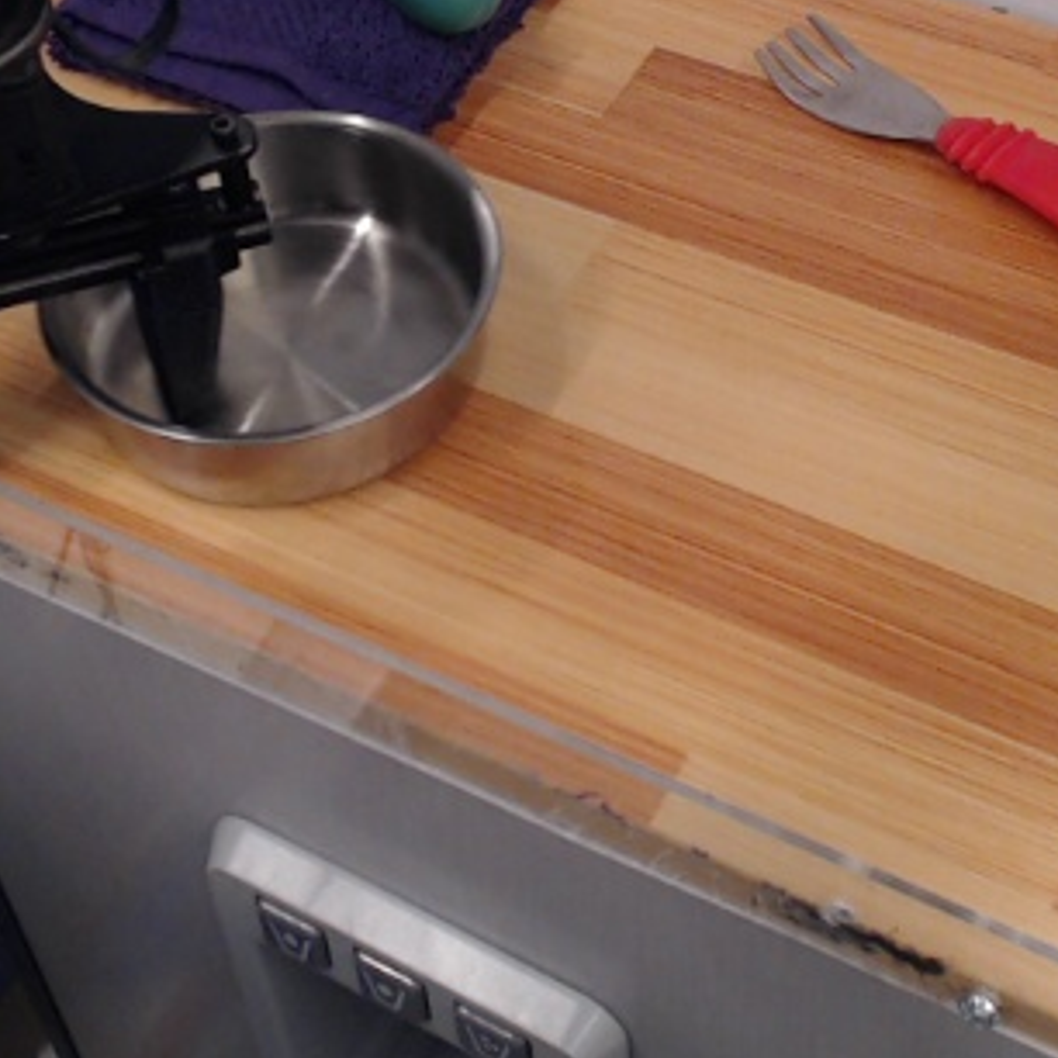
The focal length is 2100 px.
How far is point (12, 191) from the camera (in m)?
0.401
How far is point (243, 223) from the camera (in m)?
0.433
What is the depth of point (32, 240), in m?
0.408
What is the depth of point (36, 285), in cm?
42.6
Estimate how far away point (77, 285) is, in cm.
43.0
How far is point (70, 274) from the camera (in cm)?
42.7
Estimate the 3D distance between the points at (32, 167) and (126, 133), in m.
0.030
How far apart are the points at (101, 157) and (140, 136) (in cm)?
0.9
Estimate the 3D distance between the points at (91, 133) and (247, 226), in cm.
3.6
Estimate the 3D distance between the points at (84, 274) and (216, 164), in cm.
3.8
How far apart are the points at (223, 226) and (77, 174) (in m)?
0.032
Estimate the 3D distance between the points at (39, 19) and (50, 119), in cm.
2.2
